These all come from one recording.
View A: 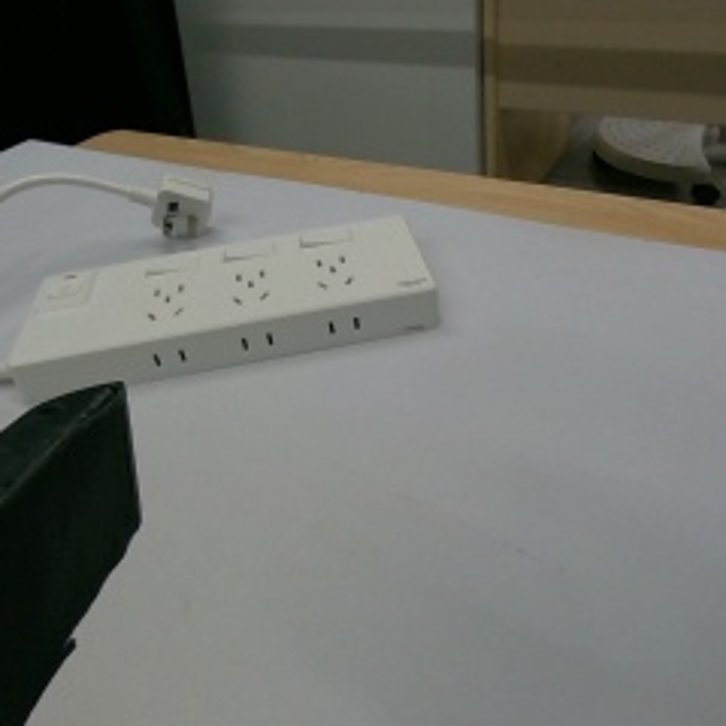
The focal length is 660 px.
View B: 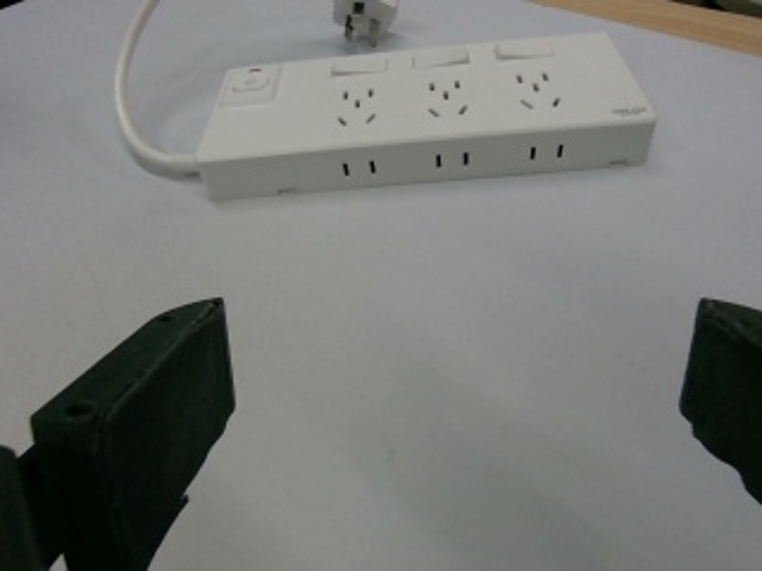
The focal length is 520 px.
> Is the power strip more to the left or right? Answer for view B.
right
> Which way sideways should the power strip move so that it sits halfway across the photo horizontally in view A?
right
